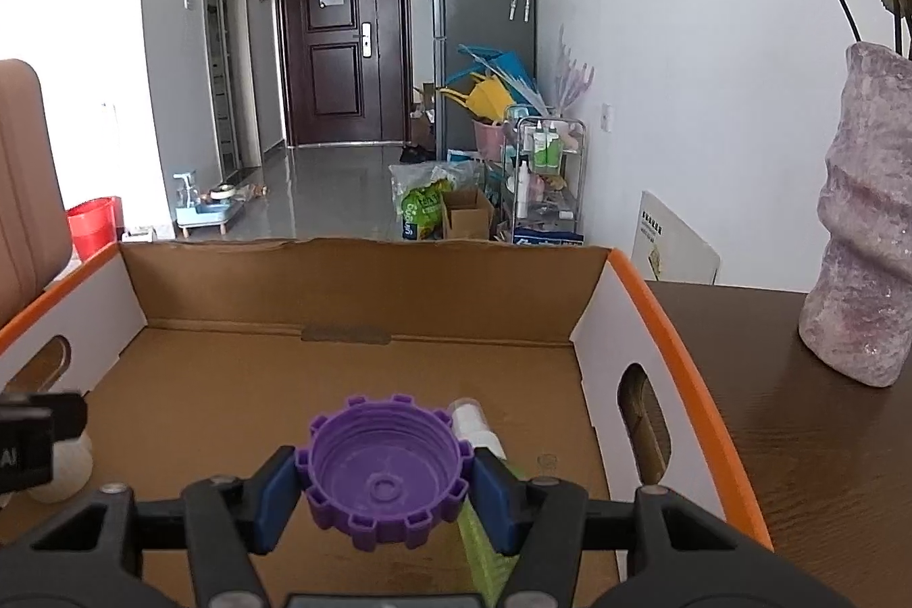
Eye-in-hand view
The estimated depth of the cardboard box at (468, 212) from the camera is 76.7 inches.
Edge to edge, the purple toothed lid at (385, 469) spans 1.7 inches.
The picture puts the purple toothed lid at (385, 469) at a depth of 5.4 inches.
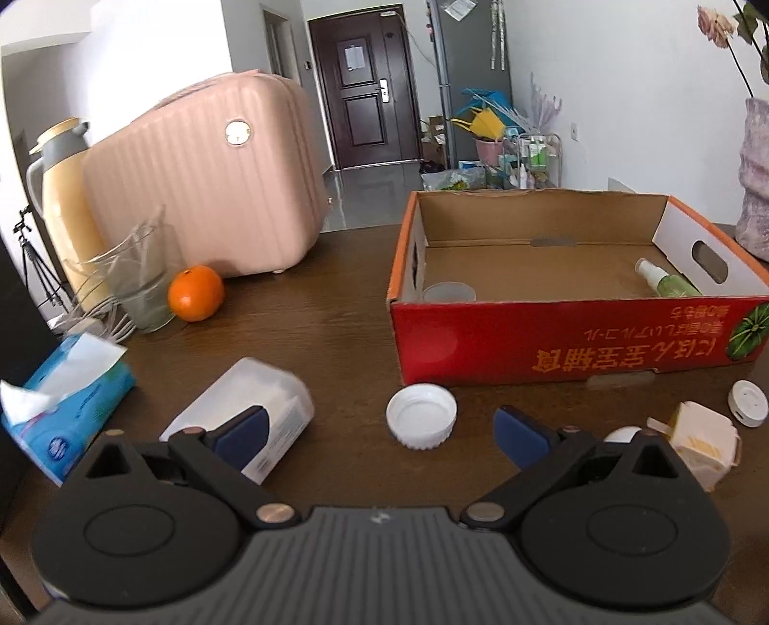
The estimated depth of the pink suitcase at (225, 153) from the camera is 12.4 inches.
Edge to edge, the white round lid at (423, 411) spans 1.6 inches.
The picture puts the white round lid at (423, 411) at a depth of 8.1 inches.
